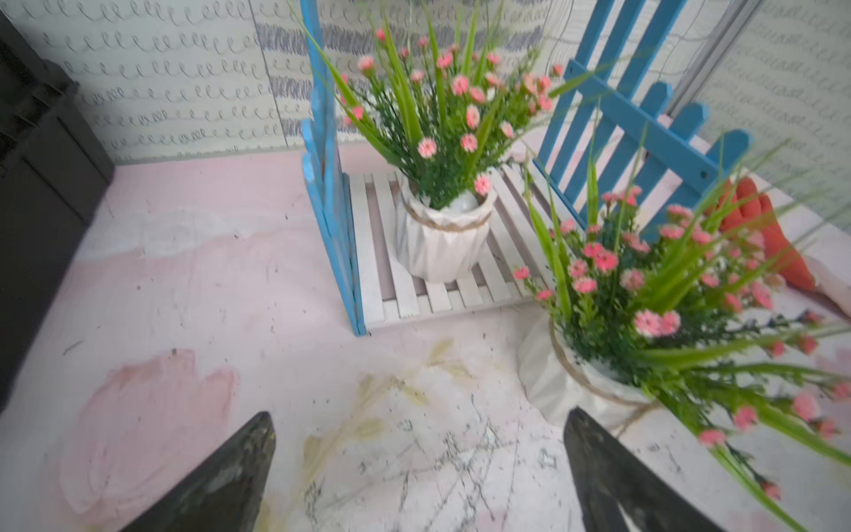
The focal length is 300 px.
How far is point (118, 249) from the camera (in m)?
0.314
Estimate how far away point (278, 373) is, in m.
0.250
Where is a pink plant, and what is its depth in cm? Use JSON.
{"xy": [583, 285], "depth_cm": 14.4}
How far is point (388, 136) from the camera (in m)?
0.212
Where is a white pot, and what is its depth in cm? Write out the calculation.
Pixel: (439, 246)
Endpoints: (396, 227), (486, 238)
Size in the image = sqrt((486 - 396)^2 + (238 - 227)^2) = 91 px
Actual size ≈ 8.2 cm
Distance = focal length * actual size / size in the image = 300 * 8.2 / 91 = 27.0 cm
